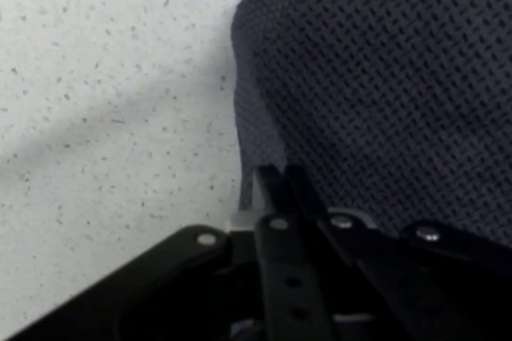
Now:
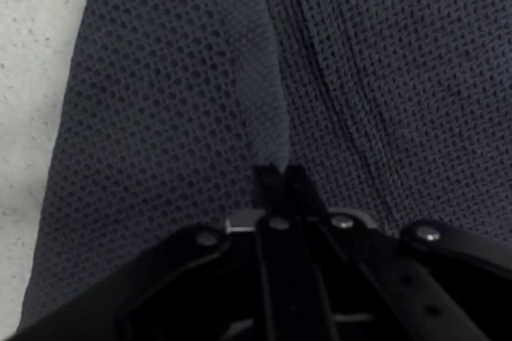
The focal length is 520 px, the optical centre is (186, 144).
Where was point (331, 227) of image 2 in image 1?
on the gripper
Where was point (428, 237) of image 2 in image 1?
on the gripper
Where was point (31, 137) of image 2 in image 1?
hidden
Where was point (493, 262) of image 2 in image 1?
on the gripper
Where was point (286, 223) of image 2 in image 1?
on the gripper
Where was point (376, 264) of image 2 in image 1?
on the gripper
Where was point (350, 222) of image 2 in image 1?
on the gripper
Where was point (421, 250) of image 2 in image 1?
on the gripper
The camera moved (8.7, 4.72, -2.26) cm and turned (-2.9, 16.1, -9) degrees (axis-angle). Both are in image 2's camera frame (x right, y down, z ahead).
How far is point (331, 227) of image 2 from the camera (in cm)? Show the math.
Same point in image 1: it moves with the camera, so can't triangulate
Depth ≈ 12.3 cm
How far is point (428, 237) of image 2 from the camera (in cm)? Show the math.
Same point in image 1: it moves with the camera, so can't triangulate
Depth ≈ 11.7 cm
